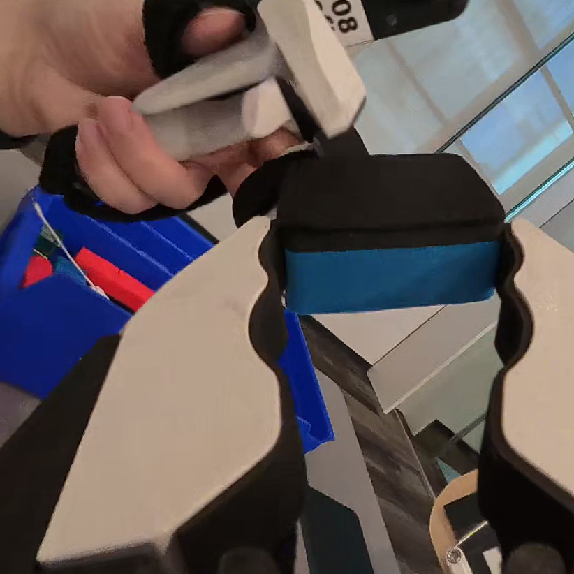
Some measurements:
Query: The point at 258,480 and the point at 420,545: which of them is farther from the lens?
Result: In terms of distance to the camera, between the point at 258,480 and the point at 420,545 the larger belongs to the point at 420,545.
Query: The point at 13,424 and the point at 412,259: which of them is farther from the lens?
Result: In terms of distance to the camera, between the point at 13,424 and the point at 412,259 the larger belongs to the point at 13,424.
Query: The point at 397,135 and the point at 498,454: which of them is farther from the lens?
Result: In terms of distance to the camera, between the point at 397,135 and the point at 498,454 the larger belongs to the point at 397,135.
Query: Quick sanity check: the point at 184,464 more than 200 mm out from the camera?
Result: No
